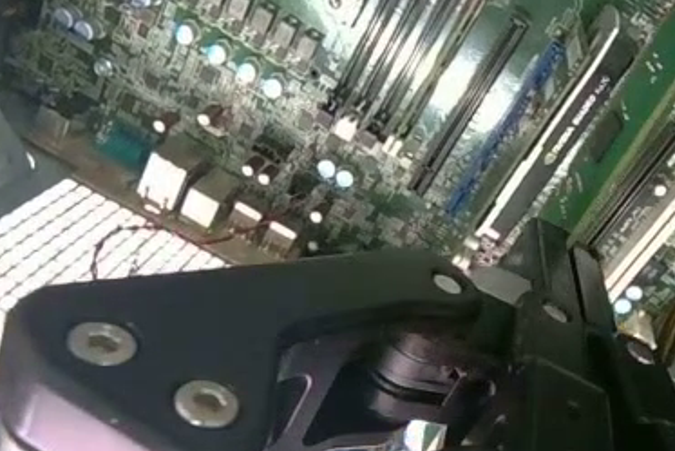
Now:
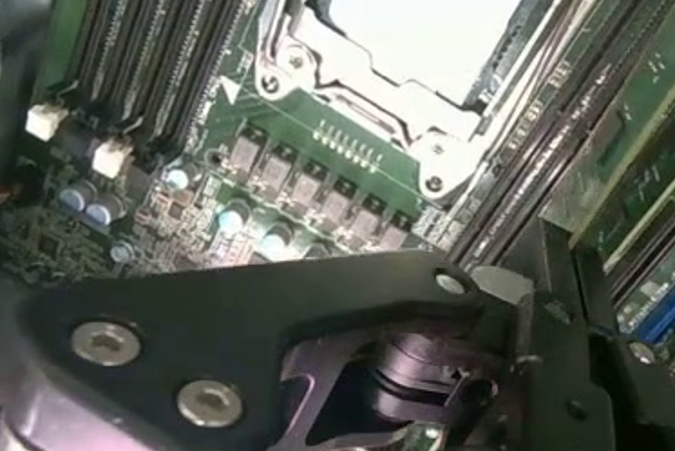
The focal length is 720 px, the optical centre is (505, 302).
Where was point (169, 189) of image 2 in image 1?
[137, 10]
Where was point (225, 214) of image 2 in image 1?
[180, 30]
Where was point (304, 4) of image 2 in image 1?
out of view
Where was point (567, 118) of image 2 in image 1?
out of view
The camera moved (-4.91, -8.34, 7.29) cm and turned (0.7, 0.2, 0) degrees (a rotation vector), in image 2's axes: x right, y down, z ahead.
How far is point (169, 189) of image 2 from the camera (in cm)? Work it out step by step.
Match in image 1: (137, 10)
Lens distortion: small
With the camera's turn undone = (137, 10) rotated by (-0.7, -0.2, 0) degrees = (136, 20)
Shift in y = 20 − 189 = -169 px
Pixels from centre = 20 − 302 = -282 px
Depth = (focal length × move down − pixels from centre × move ahead) ÷ shift = (720 × (-8.34) − (-282) × 7.29) ÷ (-169) = (-6004.8 − (-2055.78)) ÷ (-169) = -3949.02 ÷ (-169) = 23.4 cm
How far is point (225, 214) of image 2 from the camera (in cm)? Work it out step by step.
Match in image 1: (180, 30)
Lens distortion: small
With the camera's turn undone = (180, 30) rotated by (-0.7, -0.2, 0) degrees = (178, 40)
Shift in y = 40 − 214 = -174 px
Pixels from centre = 40 − 302 = -262 px
Depth = (focal length × move down − pixels from centre × move ahead) ÷ shift = (720 × (-8.34) − (-262) × 7.29) ÷ (-174) = (-6004.8 − (-1909.98)) ÷ (-174) = -4094.82 ÷ (-174) = 23.5 cm
